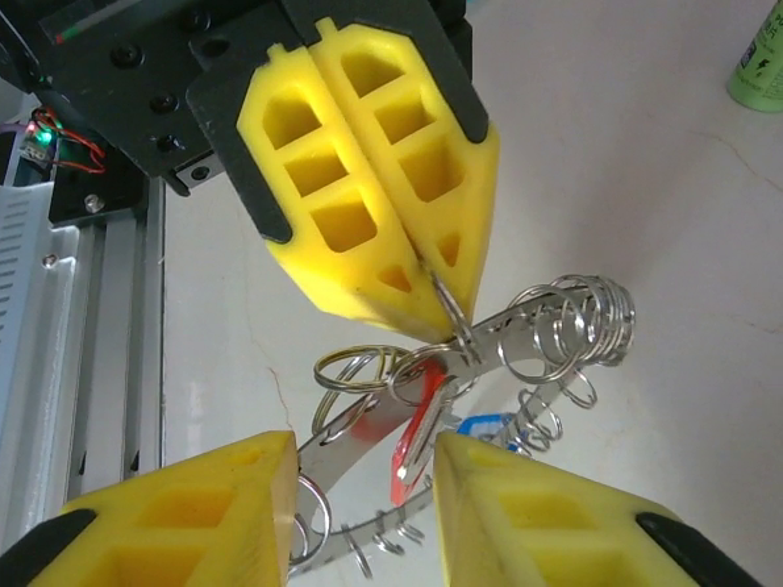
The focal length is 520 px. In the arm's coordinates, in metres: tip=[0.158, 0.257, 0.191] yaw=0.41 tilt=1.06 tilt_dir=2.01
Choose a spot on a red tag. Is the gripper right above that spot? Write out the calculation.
Red tag: pixel (433, 373)
Spot straight below the gripper: (385, 556)
Offset right in the picture ≈ 0.013 m
Offset up in the picture ≈ 0.016 m
Picture right, in the arm's axes = (cos(yaw), sin(yaw)) = (cos(0.41), sin(0.41)) = (0.917, 0.399)
Picture up, in the arm's axes = (-sin(yaw), cos(yaw)) = (-0.399, 0.917)
Move = offset right * picture right + offset up * picture up = 0.013 * (0.917, 0.399) + 0.016 * (-0.399, 0.917) = (0.006, 0.020) m
Target = tip + move = (0.158, 0.257) + (0.006, 0.020) = (0.164, 0.277) m
Distance to move = sqrt(0.006^2 + 0.020^2) = 0.021 m
Lined up (within 0.02 m)? 0.021 >= 0.02, so no
